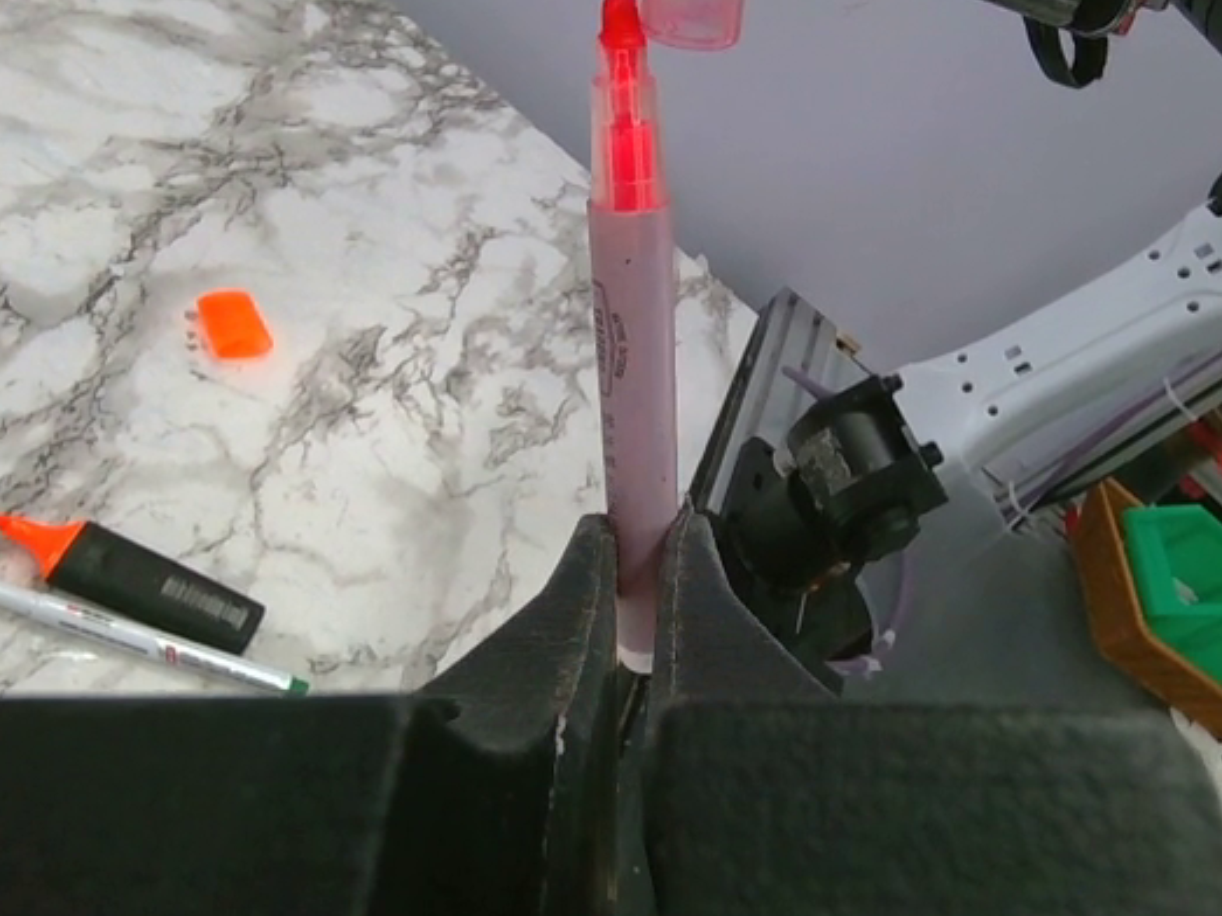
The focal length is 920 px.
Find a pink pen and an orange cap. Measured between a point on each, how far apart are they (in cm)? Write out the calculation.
Pink pen: pixel (629, 223), depth ≈ 11.4 cm
Orange cap: pixel (234, 332), depth ≈ 44.0 cm
Offset in the image plane ≈ 21.4 cm
Depth offset = 44.0 − 11.4 = 32.6 cm
Distance = √(offset in the image plane² + depth offset²) = √(21.4² + 32.6²) = 39.0 cm
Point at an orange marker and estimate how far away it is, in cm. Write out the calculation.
Location: (85, 559)
Edge pixels: (107, 609), (137, 545)
Size in the image = √((137 − 107)² + (609 − 545)²) = 71 px
Real size ≈ 2.5 cm
Depth = focal length × real size / size in the image = 920 × 2.5 / 71 = 32.4 cm
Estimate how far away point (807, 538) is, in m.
0.543
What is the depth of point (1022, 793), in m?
0.032
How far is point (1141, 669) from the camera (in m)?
0.784
